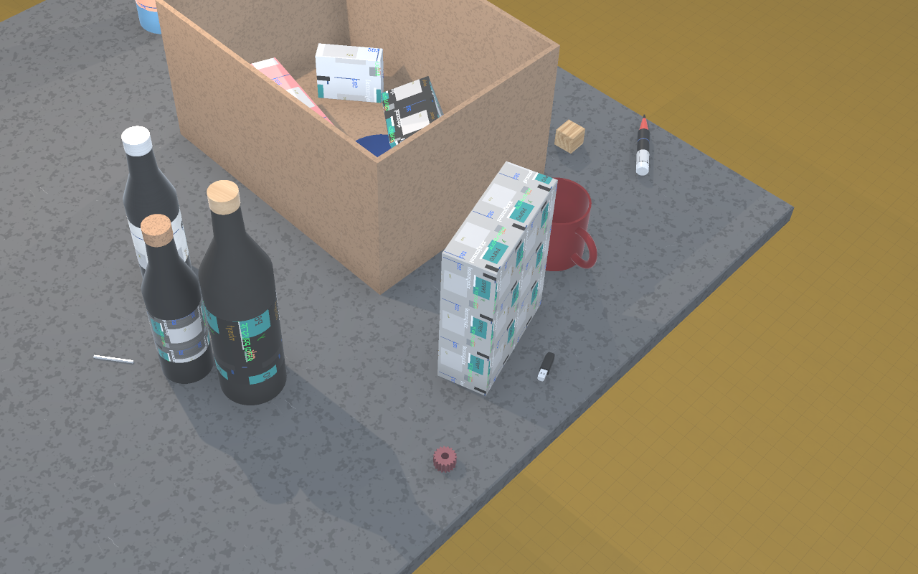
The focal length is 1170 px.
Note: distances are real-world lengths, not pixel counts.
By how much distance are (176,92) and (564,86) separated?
549 millimetres

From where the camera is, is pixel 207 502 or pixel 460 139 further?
pixel 460 139

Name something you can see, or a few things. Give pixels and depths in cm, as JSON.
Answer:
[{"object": "box", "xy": [494, 276], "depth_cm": 118.6}, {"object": "bottle", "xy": [174, 306], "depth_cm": 123.7}]

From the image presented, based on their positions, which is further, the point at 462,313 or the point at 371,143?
the point at 371,143

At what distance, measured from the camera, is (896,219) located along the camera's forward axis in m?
2.425

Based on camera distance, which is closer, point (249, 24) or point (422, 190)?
point (422, 190)

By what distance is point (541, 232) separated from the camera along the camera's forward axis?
4.258 feet

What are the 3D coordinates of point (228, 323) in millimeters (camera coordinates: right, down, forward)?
(-238, 37, 1212)

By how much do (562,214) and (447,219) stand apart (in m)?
0.156

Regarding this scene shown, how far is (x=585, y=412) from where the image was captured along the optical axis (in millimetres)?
2082

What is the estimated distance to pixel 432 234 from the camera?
144.7cm

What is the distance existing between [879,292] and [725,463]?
0.538 meters

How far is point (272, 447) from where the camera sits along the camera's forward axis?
128.8 centimetres

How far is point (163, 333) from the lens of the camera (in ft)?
4.174

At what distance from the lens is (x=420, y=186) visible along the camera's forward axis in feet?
4.466

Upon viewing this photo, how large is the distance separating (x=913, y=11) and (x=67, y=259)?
7.398ft

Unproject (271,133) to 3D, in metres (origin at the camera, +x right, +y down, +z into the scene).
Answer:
(-0.225, -0.184, 1.412)

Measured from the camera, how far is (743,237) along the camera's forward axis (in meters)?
1.521
